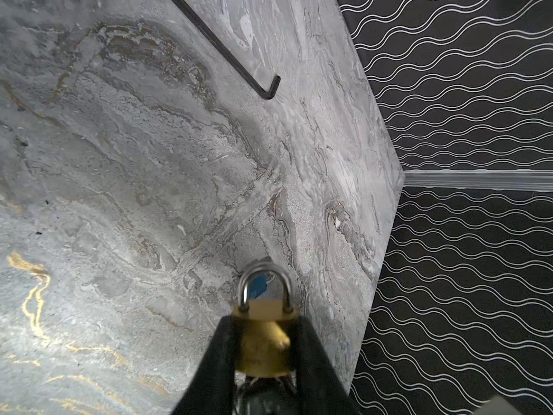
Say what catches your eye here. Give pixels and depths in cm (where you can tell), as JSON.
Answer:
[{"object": "silver shackle", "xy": [265, 277]}, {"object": "brass padlock", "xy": [265, 345], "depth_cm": 7.8}]

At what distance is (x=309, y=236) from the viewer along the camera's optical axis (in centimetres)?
42.3

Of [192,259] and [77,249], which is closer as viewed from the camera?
[77,249]

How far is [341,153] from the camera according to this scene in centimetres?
47.4

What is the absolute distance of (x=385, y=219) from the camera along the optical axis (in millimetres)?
678

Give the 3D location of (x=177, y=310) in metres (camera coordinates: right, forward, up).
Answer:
(-0.110, 0.259, -0.106)

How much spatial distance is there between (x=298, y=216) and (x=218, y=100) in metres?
0.213

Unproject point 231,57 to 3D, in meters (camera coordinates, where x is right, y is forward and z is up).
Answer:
(-0.055, 0.269, 0.169)

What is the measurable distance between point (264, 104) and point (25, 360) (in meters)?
0.333

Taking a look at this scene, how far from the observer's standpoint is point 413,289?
2.167 ft

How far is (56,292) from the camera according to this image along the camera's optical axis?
0.183m

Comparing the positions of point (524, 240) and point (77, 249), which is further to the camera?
point (524, 240)

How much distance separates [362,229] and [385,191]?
0.157m

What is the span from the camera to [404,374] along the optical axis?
1.932ft

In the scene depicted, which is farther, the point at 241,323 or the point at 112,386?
the point at 112,386

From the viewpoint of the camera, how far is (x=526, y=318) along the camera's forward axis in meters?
0.519

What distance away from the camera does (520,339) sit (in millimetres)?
510

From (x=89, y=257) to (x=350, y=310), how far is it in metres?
0.528
